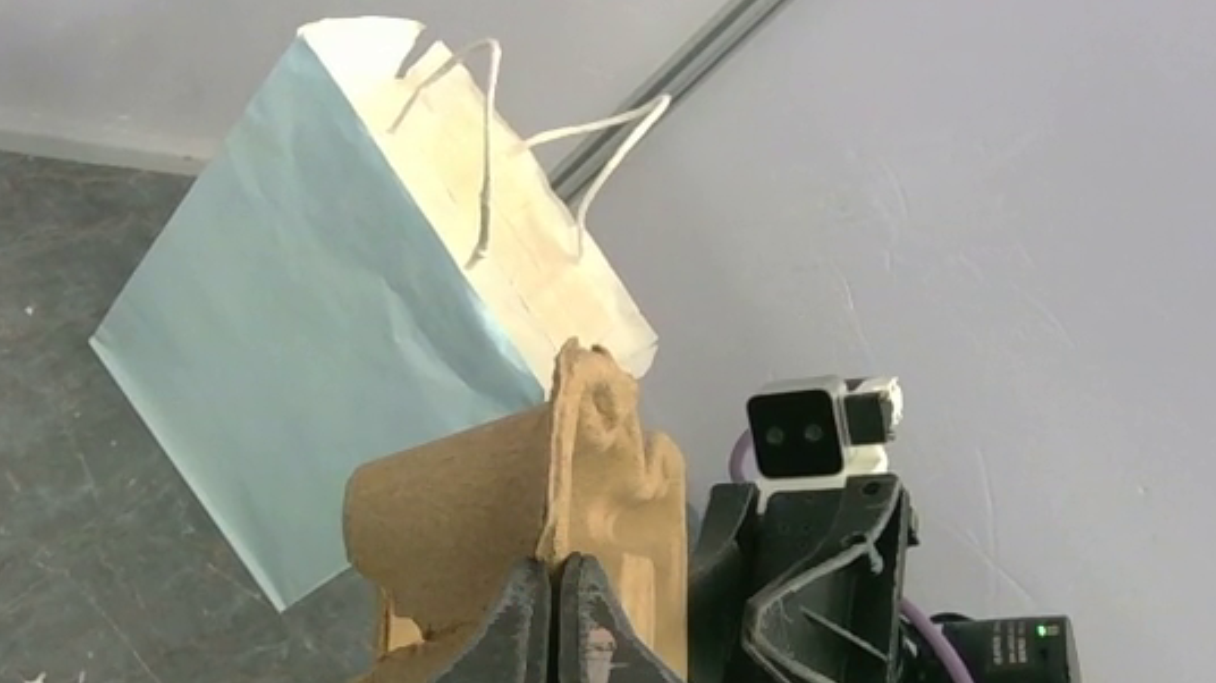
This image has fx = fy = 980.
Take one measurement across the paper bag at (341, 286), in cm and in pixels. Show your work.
Actual size: about 28.9 cm
Endpoints: (143, 418), (533, 159)
Size in the image = sqrt((533 - 143)^2 + (418 - 159)^2) = 468 px
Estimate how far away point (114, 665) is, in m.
0.530
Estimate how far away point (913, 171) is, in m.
0.838
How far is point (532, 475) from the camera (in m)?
0.166
